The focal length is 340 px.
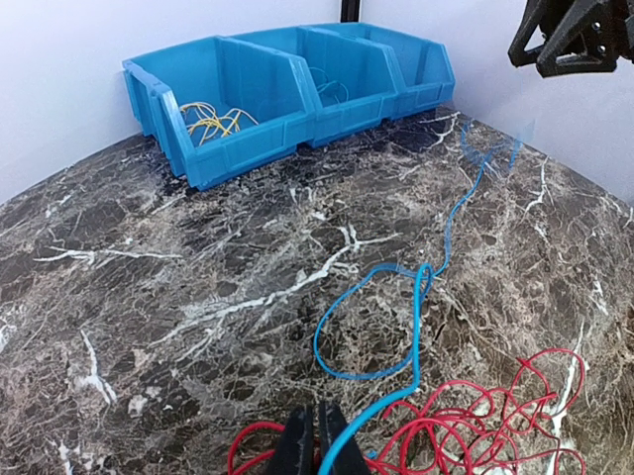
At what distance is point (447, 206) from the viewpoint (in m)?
0.336

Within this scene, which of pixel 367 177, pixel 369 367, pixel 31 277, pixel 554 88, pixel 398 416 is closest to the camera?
pixel 398 416

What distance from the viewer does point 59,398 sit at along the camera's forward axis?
17.7 centimetres

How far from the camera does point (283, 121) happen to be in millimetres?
336

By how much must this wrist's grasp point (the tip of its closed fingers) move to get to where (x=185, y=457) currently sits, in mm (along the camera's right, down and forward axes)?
(-75, 75, 71)

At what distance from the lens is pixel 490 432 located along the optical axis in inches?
6.79

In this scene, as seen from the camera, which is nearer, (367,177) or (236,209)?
(236,209)

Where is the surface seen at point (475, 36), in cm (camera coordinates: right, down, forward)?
(30.2, -36.9, 49.1)

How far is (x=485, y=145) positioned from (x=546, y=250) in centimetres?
21.3

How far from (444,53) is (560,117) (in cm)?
23.3

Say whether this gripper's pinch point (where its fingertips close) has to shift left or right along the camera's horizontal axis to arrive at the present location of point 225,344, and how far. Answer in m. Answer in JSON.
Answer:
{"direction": "left", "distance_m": 0.060}

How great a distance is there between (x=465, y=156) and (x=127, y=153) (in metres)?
0.454

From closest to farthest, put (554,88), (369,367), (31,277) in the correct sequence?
(369,367)
(31,277)
(554,88)

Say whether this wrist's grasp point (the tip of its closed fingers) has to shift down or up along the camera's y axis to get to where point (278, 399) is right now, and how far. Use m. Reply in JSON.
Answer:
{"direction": "down", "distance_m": 0.045}

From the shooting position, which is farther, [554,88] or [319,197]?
[554,88]

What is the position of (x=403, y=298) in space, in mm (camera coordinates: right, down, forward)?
(73, 46, 252)

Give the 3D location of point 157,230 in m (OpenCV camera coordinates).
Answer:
(-0.144, -0.008, 0.300)

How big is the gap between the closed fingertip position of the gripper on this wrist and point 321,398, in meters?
0.114

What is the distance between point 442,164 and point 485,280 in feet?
0.606

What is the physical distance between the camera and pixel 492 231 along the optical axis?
0.311 metres

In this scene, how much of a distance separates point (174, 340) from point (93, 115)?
0.383 meters

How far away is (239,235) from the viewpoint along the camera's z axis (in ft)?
0.977

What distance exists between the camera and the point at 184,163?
29.2 cm

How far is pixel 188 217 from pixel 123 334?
0.134m

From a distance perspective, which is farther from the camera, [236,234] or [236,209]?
[236,209]

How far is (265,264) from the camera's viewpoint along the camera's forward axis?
275 millimetres

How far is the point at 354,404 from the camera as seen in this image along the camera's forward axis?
193mm
